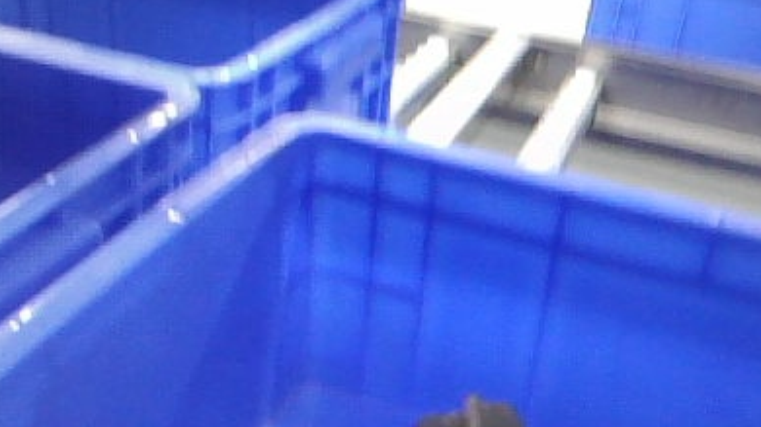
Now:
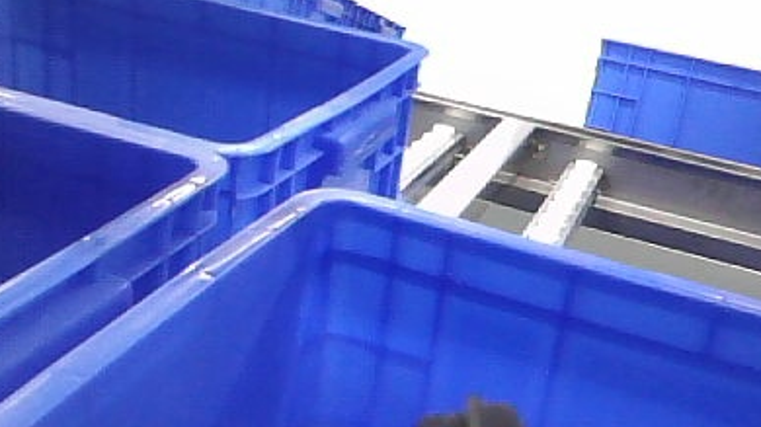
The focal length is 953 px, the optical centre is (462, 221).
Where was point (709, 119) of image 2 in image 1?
[712, 27]
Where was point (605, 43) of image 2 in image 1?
out of view
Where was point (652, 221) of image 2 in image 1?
[654, 133]
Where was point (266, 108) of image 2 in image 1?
[249, 29]
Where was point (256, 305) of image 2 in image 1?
[234, 243]
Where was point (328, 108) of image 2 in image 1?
[309, 30]
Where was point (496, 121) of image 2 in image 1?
[491, 36]
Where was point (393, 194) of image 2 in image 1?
[384, 115]
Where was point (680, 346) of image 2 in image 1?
[676, 271]
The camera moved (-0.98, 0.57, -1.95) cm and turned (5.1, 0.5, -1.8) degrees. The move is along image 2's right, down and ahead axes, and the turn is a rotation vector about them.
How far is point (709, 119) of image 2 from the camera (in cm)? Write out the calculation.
Match in image 1: (712, 27)
Lens distortion: small
With the camera's turn undone = (712, 27) rotated by (-5.1, -0.5, 1.8) degrees = (704, 122)
Parallax in x = 704 - 709 = -5 px, too small to triangulate
Depth ≈ 108.0 cm
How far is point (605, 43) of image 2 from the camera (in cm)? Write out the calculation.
Match in image 1: out of view, so can't triangulate
Depth ≈ 110.0 cm
